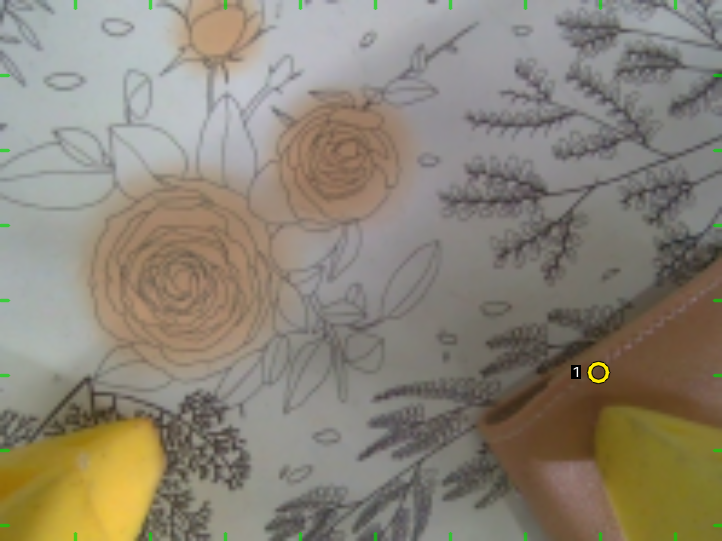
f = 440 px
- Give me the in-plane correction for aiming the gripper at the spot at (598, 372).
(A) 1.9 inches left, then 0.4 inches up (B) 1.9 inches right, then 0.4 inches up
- (B) 1.9 inches right, then 0.4 inches up
